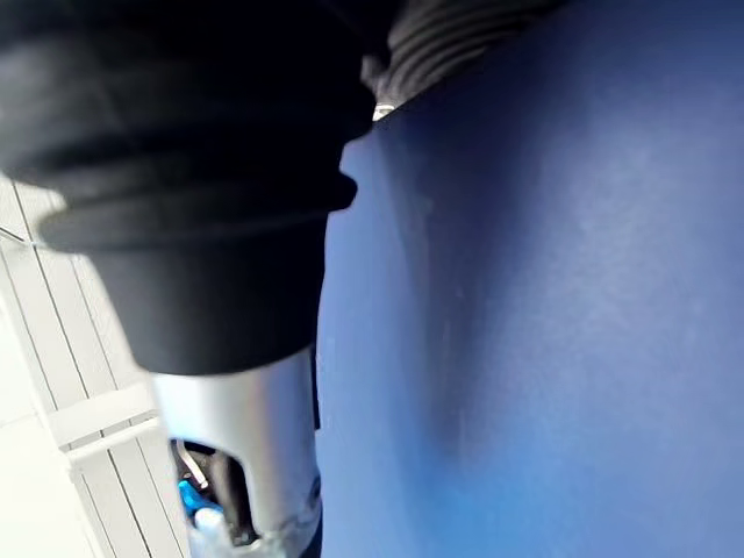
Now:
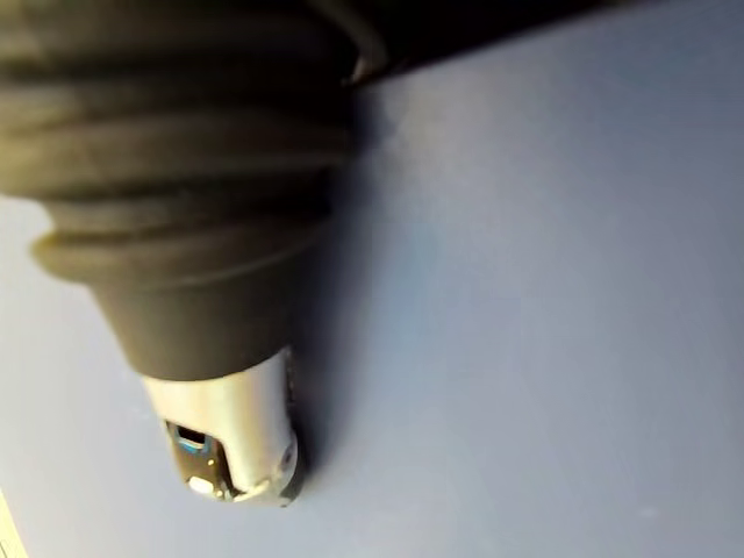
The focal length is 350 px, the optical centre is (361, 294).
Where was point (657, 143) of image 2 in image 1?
out of view
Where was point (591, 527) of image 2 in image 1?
out of view
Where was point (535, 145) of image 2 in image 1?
out of view
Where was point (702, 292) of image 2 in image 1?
out of view
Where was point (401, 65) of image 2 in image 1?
moved
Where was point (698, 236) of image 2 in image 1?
out of view
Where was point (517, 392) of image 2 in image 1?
out of view
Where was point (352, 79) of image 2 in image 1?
moved
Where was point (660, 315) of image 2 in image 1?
out of view
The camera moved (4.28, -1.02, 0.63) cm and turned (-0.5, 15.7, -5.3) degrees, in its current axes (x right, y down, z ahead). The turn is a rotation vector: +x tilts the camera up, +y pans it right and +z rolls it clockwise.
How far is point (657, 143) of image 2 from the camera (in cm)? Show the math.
Same point in image 1: out of view, so can't triangulate
Depth ≈ 5.8 cm
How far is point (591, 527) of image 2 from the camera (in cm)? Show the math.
Same point in image 1: out of view, so can't triangulate
Depth ≈ 7.6 cm
